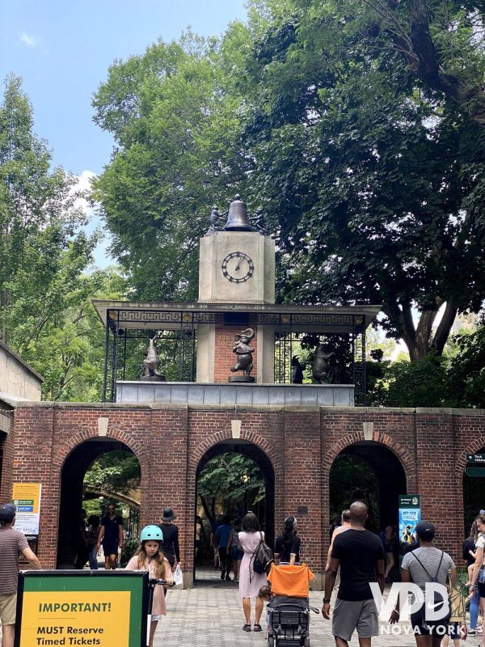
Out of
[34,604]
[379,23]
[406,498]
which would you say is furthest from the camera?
[379,23]

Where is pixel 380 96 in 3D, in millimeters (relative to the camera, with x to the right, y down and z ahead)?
(4198, -6907, 27266)

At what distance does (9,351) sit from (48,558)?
667 centimetres

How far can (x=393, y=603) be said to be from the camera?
13.6 m

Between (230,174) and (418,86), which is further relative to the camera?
(230,174)

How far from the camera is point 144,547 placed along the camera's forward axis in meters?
8.87

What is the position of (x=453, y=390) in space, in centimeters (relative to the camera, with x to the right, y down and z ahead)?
(682, 216, 2900)

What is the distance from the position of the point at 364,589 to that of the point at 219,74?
32.7 meters

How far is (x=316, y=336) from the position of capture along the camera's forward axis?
99.1 feet

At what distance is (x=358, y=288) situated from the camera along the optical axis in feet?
95.0

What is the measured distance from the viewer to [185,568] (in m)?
20.0

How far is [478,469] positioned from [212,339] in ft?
25.8

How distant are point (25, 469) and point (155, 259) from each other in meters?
16.5

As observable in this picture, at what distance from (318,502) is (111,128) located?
24793mm

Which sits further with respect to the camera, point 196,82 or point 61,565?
point 196,82

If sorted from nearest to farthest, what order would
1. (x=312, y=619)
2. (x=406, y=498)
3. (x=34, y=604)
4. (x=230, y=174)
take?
1. (x=34, y=604)
2. (x=312, y=619)
3. (x=406, y=498)
4. (x=230, y=174)

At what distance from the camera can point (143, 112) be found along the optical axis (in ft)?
126

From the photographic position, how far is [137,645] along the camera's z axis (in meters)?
7.39

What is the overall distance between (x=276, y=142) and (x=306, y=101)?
2417 mm

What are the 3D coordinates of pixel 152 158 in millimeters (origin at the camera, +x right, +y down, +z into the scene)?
(-3609, -6620, 35844)

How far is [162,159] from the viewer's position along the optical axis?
35.8m

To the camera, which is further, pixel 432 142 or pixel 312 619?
pixel 432 142

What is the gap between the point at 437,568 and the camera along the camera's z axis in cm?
798
